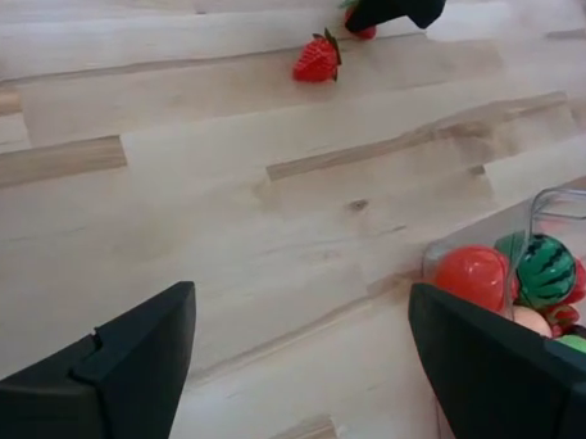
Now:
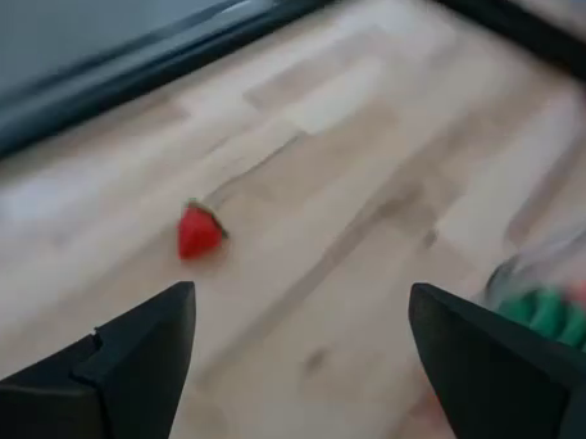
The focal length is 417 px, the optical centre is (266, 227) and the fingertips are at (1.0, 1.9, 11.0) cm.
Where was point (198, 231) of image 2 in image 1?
[321, 60]
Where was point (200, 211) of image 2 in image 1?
[331, 45]
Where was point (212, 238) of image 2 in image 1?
[325, 73]
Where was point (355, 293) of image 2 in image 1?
[406, 178]
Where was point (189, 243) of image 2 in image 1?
[306, 67]
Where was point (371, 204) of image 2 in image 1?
[449, 120]
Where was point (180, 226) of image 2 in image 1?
[307, 48]
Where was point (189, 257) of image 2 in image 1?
[299, 80]
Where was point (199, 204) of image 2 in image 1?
[331, 38]
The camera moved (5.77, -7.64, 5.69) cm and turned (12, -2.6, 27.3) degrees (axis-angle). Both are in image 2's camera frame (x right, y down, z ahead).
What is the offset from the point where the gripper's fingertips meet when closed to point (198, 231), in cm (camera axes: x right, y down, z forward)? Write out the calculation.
In image 1: (321, 60)
Lens distortion: small
Without the rotation = (321, 60) rotated by (-12, 2.6, -27.3) degrees = (277, 141)
Shift in y = 141 − 231 = -90 px
Pixels from centre = 141 − 227 = -86 px
Depth = (focal length × move down − pixels from centre × move ahead) ÷ shift = (417 × (-7.64) − (-86) × 5.69) ÷ (-90) = (-3185.88 − (-489.34)) ÷ (-90) = -2696.54 ÷ (-90) = 30.0 cm
Right of the camera = (x − centre x) × depth ÷ focal length = (198 − 266) × 30.0 ÷ 417 = -4.9 cm
Down from the camera = (y − centre y) × depth ÷ focal length = (231 − 227) × 30.0 ÷ 417 = 0.3 cm
Offset = (right, down, depth) − fingertips = (-4.9, 0.3, 30.0) − (1.0, 1.9, 11.0) = (-5.9, -1.6, 19.0) cm
Between the fingers? no
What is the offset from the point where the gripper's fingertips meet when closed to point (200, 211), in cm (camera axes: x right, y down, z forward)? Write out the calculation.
In image 1: (331, 45)
Lens distortion: small
Without the rotation = (331, 45) rotated by (-12, 2.6, -27.3) degrees = (279, 125)
Shift in y = 125 − 211 = -86 px
Pixels from centre = 125 − 227 = -102 px
Depth = (focal length × move down − pixels from centre × move ahead) ÷ shift = (417 × (-7.64) − (-102) × 5.69) ÷ (-86) = (-3185.88 − (-580.38)) ÷ (-86) = -2605.5 ÷ (-86) = 30.3 cm
Right of the camera = (x − centre x) × depth ÷ focal length = (200 − 266) × 30.3 ÷ 417 = -4.8 cm
Down from the camera = (y − centre y) × depth ÷ focal length = (211 − 227) × 30.3 ÷ 417 = -1.2 cm
Offset = (right, down, depth) − fingertips = (-4.8, -1.2, 30.3) − (1.0, 1.9, 11.0) = (-5.8, -3.1, 19.3) cm
Between the fingers? no
